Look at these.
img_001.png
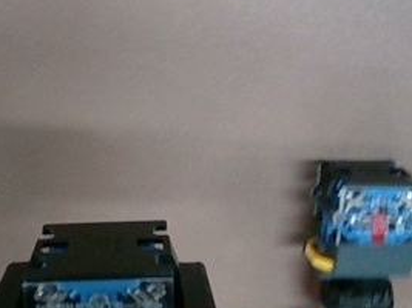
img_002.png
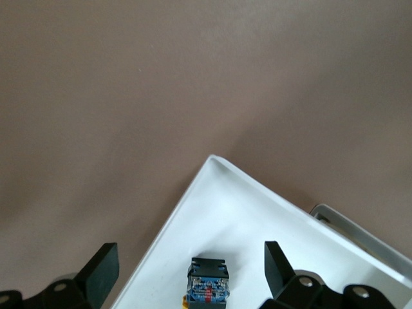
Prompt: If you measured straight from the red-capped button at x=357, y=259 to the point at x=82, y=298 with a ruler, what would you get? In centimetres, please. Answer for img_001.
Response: About 13.8 cm, straight-line.

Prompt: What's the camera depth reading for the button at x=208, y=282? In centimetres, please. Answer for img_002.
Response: The button at x=208, y=282 sits about 22.4 cm away.

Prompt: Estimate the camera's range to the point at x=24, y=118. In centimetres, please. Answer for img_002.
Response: Roughly 27.6 cm from the viewpoint.

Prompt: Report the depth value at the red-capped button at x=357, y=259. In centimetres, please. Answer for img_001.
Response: Roughly 24.3 cm from the viewpoint.

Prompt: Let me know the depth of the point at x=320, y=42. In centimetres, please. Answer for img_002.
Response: Somewhere near 28.0 cm.

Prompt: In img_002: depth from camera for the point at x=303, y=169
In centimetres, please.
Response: It's roughly 30.6 cm from the lens.

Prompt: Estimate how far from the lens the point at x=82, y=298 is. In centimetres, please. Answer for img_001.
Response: Approximately 13.5 cm.

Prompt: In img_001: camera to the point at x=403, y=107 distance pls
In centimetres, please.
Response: 25.1 cm, roughly.

